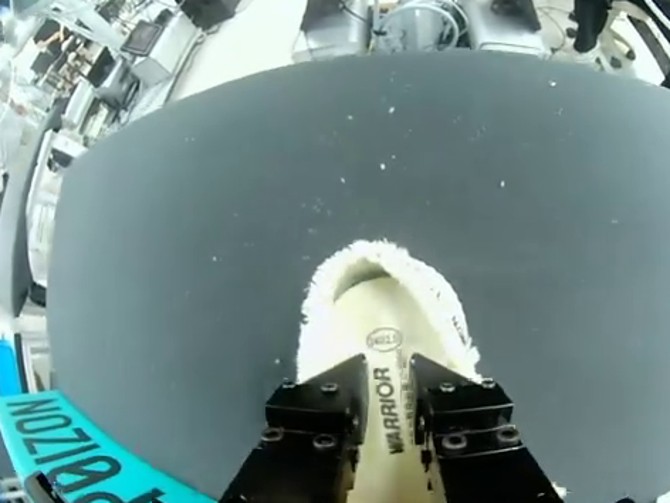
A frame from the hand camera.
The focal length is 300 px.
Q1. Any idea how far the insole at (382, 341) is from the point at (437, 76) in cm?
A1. Approximately 17.6 centimeters.

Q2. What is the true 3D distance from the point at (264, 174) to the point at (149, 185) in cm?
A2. Approximately 13.6 centimeters.

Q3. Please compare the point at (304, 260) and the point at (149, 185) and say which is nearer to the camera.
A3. The point at (304, 260).

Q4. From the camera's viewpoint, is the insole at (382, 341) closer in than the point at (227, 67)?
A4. Yes.

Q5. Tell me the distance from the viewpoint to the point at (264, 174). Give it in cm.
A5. Approximately 19.9 centimeters.

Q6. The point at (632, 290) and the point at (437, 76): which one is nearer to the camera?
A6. The point at (632, 290).

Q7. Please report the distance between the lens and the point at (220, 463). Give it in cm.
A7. Approximately 18.0 centimeters.

